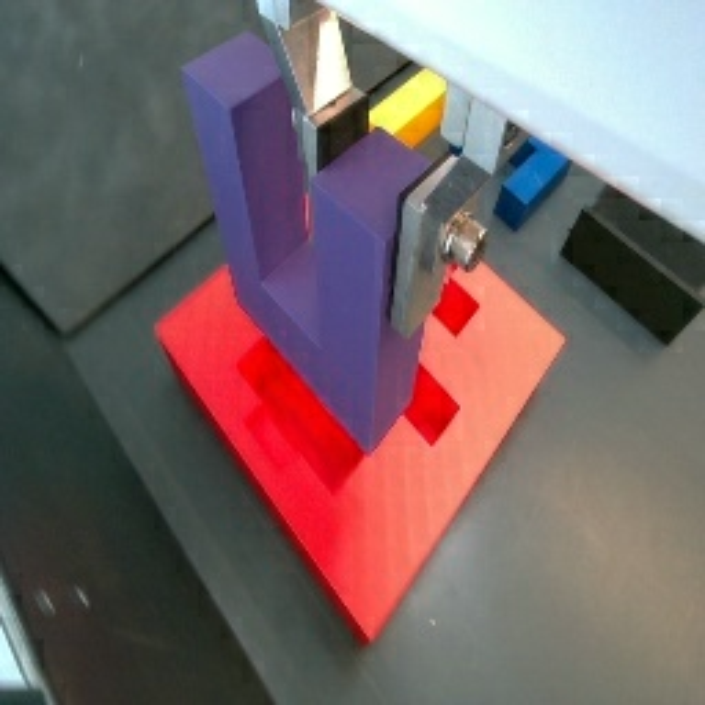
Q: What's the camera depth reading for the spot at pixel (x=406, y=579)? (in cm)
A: Around 26.5cm.
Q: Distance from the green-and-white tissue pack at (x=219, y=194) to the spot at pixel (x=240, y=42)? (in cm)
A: Not in frame.
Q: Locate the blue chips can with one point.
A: Not visible.
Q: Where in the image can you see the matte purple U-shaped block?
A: (x=320, y=262)
